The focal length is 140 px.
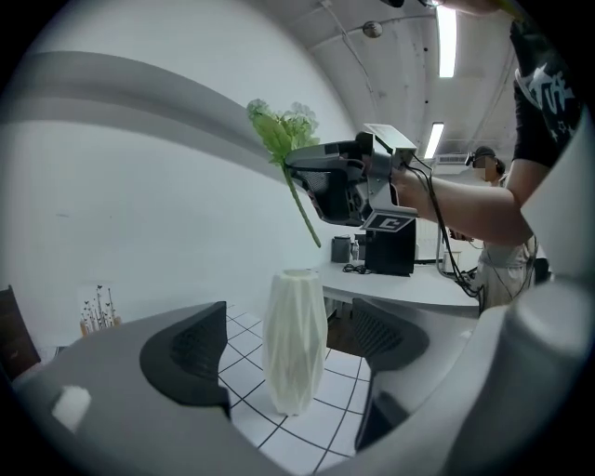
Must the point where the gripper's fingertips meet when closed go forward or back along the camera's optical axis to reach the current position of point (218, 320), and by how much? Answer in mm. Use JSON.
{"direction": "back", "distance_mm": 40}

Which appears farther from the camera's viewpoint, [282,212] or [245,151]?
[282,212]

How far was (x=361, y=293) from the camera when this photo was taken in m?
0.60

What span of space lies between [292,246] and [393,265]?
2.340 feet

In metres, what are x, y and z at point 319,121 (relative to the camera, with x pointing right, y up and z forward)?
(0.194, 0.925, 0.944)

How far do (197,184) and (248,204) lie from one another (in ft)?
0.79

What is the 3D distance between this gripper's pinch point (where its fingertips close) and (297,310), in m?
0.01

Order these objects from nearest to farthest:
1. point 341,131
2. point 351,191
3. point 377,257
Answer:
point 351,191 → point 377,257 → point 341,131

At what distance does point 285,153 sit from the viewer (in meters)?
0.20

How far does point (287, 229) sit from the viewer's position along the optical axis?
85.6 cm

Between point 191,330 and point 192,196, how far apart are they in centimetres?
53.1

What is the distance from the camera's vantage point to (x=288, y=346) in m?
0.11

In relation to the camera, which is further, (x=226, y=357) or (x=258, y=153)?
(x=258, y=153)

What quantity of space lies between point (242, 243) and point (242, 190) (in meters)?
0.24

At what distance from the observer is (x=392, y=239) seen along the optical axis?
0.86 meters

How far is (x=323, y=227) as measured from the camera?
125.5 centimetres

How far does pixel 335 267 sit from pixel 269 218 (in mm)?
748

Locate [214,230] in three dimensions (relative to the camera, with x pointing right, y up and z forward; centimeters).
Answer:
(-31.6, 2.0, 50.3)

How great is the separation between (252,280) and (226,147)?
0.62 meters

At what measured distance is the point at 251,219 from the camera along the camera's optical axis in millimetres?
644

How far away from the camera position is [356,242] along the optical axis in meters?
1.53

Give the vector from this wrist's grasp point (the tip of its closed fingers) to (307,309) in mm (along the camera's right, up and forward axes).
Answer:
(3, -12, 5)

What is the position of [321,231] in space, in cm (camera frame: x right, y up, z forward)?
(22.6, 3.7, 121.1)

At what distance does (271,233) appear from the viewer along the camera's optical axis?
2.444ft

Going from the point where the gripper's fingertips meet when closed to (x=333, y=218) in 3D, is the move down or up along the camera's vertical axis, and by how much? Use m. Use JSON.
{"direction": "up", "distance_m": 0.079}

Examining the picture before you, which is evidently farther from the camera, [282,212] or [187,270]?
[282,212]

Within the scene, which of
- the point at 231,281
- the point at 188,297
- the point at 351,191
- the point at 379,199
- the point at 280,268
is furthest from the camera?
the point at 280,268
